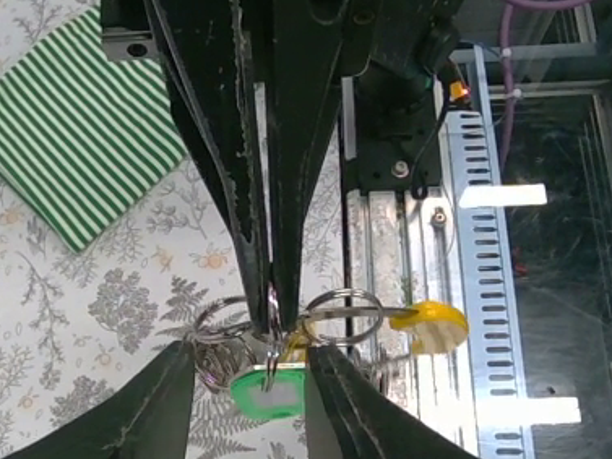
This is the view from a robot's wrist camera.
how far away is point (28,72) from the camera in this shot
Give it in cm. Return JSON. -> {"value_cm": 59}
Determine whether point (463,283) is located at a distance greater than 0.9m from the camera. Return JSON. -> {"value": false}
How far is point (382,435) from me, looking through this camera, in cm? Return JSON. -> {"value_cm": 9}
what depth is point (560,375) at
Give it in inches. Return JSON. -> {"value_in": 19}
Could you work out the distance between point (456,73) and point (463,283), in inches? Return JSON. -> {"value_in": 8}
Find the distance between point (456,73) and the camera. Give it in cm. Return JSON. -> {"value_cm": 60}
